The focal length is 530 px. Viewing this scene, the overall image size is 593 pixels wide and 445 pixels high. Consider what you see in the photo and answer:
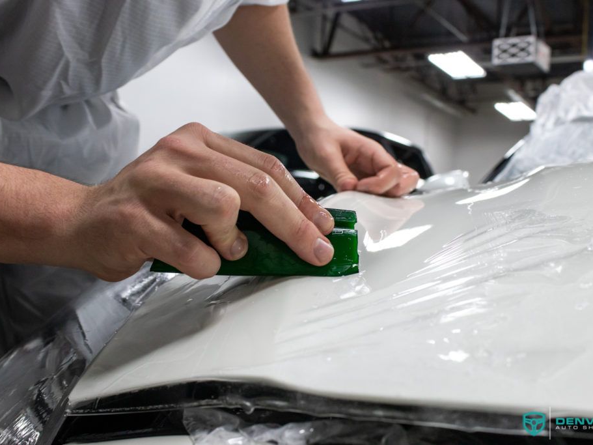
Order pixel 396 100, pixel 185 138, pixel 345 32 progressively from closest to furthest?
pixel 185 138 < pixel 345 32 < pixel 396 100

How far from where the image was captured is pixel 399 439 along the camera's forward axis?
0.36 metres

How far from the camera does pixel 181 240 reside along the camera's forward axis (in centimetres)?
45

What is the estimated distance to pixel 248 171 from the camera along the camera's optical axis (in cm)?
48

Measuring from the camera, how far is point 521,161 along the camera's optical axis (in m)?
1.78

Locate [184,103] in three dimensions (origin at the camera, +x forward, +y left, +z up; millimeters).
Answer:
(4757, 1007, 1070)

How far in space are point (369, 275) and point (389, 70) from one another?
10.3m

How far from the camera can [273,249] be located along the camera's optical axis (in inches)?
20.3

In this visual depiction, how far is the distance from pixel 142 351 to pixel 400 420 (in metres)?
0.23

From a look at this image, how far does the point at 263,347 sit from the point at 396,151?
2569 mm

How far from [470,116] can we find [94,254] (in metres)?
14.8

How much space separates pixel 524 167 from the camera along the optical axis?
174 cm

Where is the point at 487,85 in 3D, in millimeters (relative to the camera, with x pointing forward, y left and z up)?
(12875, -4579, 3284)

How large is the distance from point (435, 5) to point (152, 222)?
7.93 meters

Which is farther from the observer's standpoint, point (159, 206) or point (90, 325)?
point (90, 325)

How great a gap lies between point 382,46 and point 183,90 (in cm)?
478

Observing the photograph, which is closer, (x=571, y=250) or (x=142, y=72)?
(x=571, y=250)

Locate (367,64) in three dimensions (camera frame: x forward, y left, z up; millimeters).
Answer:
(9247, -1228, 2731)

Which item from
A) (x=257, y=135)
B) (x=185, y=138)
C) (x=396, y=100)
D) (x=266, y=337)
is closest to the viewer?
(x=266, y=337)

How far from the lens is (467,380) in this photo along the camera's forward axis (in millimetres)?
342

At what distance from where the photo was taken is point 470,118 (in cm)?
1423

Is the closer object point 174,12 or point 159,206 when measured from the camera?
point 159,206

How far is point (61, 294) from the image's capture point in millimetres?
920
